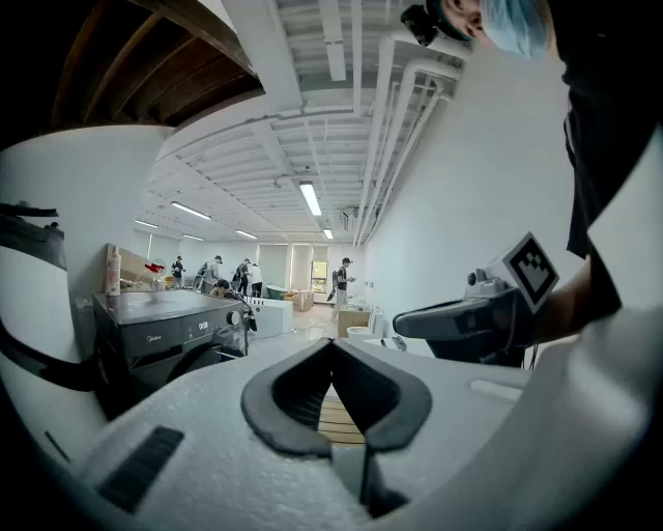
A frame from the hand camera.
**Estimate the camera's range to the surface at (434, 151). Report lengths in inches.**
41.7 in

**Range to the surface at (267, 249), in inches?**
198.9 in

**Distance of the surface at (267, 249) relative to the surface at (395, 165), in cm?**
453.6 cm

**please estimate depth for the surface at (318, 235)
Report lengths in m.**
5.072 m

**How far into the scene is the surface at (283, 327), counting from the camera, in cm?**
304.0 cm

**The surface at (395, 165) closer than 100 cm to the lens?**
no

